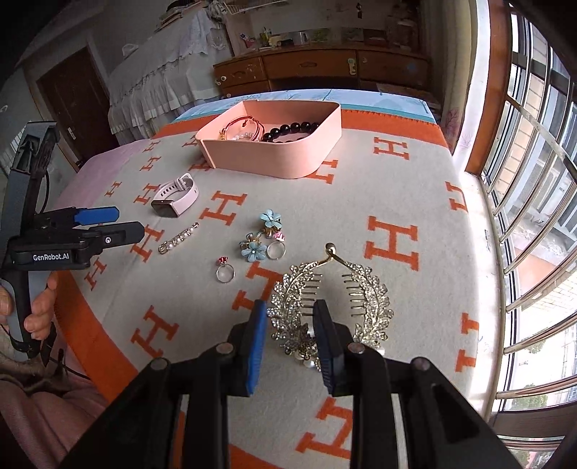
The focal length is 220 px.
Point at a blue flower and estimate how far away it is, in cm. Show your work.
Pixel: (255, 251)
Edge pixels: (241, 251), (265, 251)
Apparent span = 265 − 241 = 24 px
Physical span ≈ 2.0 cm
Distance from the camera = focal length × physical span ÷ apparent span = 220 × 2.0 ÷ 24 = 18.3 cm
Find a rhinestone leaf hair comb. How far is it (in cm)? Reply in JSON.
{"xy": [293, 295], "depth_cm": 13.9}
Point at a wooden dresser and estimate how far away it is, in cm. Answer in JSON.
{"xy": [357, 65], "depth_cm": 72.8}
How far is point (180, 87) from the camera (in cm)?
102.0
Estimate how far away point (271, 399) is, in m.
0.12
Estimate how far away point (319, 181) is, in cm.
22.3
